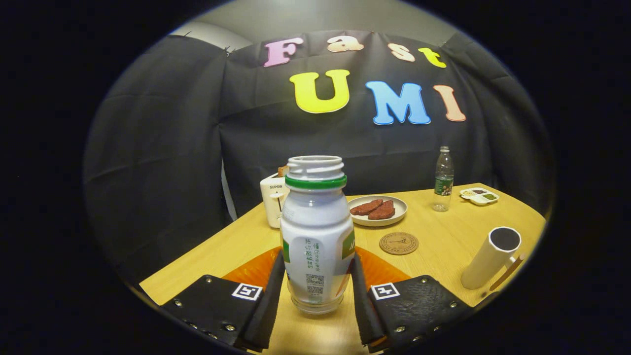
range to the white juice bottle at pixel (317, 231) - 9.0 cm
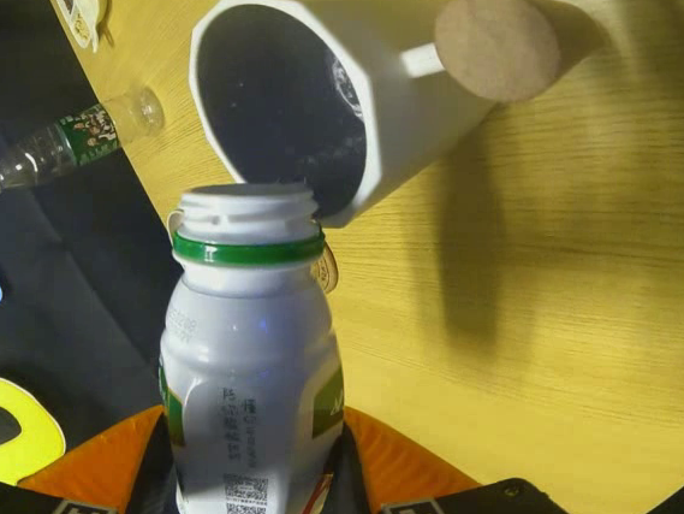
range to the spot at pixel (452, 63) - 8.1 cm
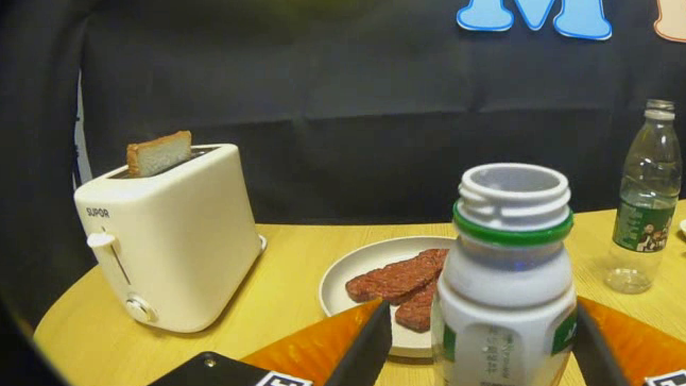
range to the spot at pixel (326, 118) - 58.0 cm
